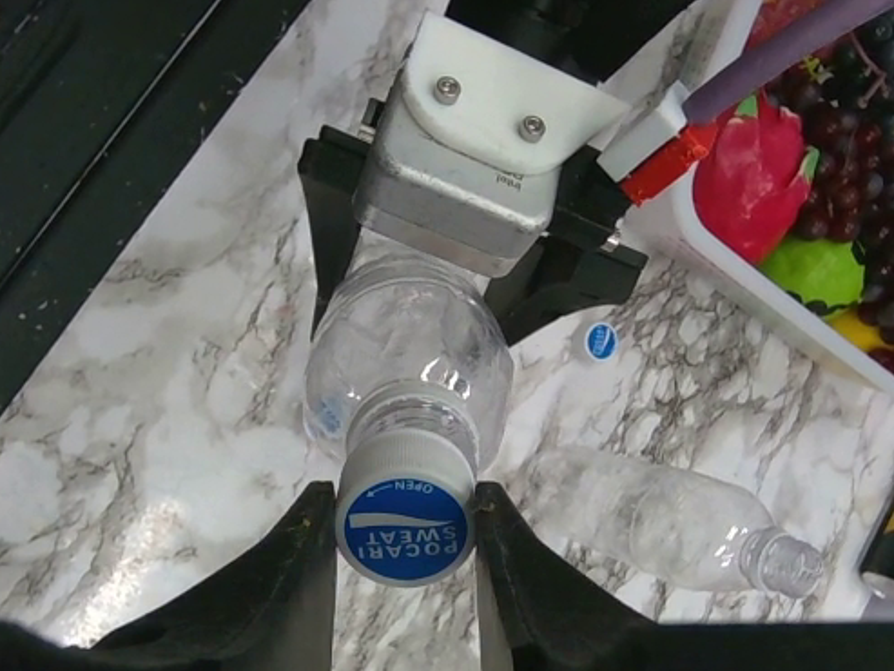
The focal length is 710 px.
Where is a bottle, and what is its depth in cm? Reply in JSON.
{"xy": [689, 528], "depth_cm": 37.3}
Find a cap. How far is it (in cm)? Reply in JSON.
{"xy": [407, 479], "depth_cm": 13.5}
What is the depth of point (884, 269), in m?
0.516
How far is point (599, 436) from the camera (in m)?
0.534
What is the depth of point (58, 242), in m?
0.381
